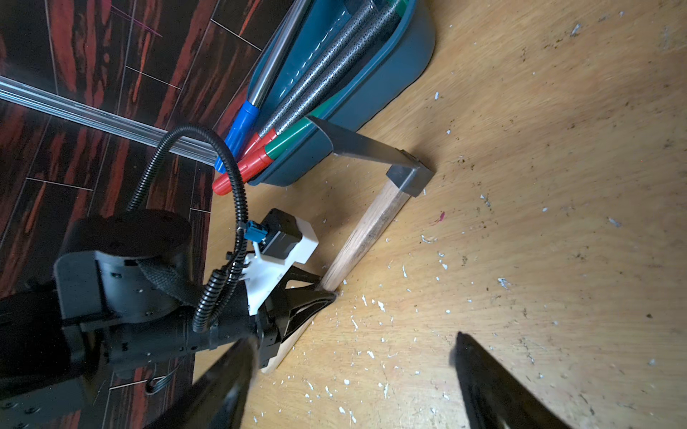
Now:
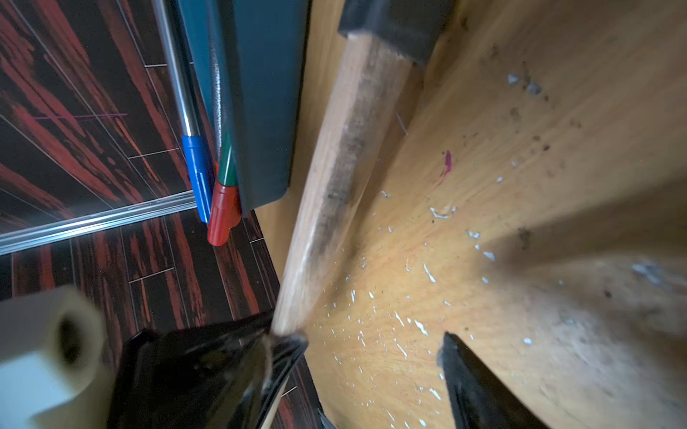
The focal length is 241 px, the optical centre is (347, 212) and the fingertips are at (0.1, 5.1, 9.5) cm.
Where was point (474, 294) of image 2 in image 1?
[428, 285]
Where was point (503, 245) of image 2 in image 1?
[454, 262]
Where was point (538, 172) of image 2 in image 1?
[479, 235]
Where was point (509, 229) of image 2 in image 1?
[459, 255]
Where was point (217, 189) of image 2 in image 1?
[256, 153]
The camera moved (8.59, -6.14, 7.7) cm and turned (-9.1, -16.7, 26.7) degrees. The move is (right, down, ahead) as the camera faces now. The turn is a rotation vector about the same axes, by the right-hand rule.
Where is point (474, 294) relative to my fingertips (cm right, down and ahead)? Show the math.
Same point in image 1: (428, 285)
Lens distortion: small
With the camera's turn undone = (428, 285) rotated by (9.1, 16.7, -26.7) degrees = (532, 187)
Parallax in y = 187 - 294 = -107 px
Pixels from centre = 187 - 212 = -25 px
Depth = (focal length × move down - pixels from centre × move ahead) / parallax = (241 × (-6.14) - (-25) × 7.7) / (-107) = (-1479.74 - (-192.5)) / (-107) = -1287.24 / (-107) = 12.0 cm
Right of the camera ≈ 6.3 cm
Down from the camera ≈ 3.8 cm
Offset = (right, down, depth) - fingertips = (6.3, 3.8, 12.0) - (0.1, 5.1, 9.5) = (6.2, -1.3, 2.5) cm
Between the fingers? no
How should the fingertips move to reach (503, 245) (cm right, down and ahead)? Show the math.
Same point in image 1: (454, 262)
Lens distortion: small
With the camera's turn undone = (454, 262) rotated by (9.1, 16.7, -26.7) degrees = (556, 148)
Parallax in y = 148 - 245 = -97 px
Pixels from centre = 148 - 212 = -64 px
Depth = (focal length × move down - pixels from centre × move ahead) / parallax = (241 × (-6.14) - (-64) × 7.7) / (-97) = (-1479.74 - (-492.8)) / (-97) = -986.94 / (-97) = 10.2 cm
Right of the camera = (x - centre x) × depth / focal length = (503 - 347) × 10.2 / 241 = 6.6 cm
Down from the camera = (y - centre y) × depth / focal length = (245 - 212) × 10.2 / 241 = 1.4 cm
Offset = (right, down, depth) - fingertips = (6.6, 1.4, 10.2) - (0.1, 5.1, 9.5) = (6.5, -3.7, 0.7) cm
Between the fingers? no
